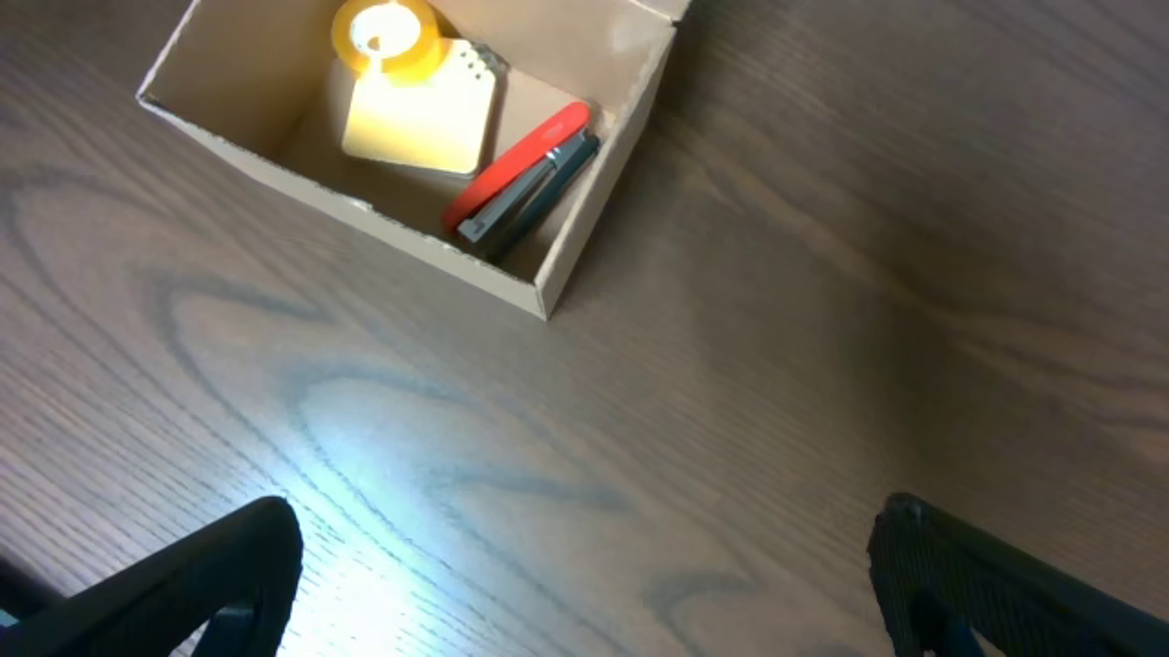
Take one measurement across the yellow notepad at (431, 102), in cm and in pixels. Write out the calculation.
Physical span: about 8.0 cm
Opposite edges: (354, 87), (490, 114)
Apparent span = sqrt((490 - 354)^2 + (114 - 87)^2) = 139 px
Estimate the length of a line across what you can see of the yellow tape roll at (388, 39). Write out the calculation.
Physical span: about 6.1 cm
Opposite edges: (333, 41), (444, 41)
Apparent span = 444 - 333 = 111 px
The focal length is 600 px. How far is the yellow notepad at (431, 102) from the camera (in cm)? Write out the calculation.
Distance = focal length * physical span / apparent span = 600 * 8.0 / 139 = 34.5 cm
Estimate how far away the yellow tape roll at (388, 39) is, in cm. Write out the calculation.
Distance = focal length * physical span / apparent span = 600 * 6.1 / 111 = 33.0 cm
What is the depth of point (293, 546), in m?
0.095
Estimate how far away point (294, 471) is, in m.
0.326
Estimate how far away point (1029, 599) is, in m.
0.064
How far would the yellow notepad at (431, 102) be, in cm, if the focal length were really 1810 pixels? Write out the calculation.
Distance = focal length * physical span / apparent span = 1810 * 8.0 / 139 = 104.2 cm
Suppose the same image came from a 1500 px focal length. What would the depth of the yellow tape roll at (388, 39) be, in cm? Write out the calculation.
Distance = focal length * physical span / apparent span = 1500 * 6.1 / 111 = 82.4 cm
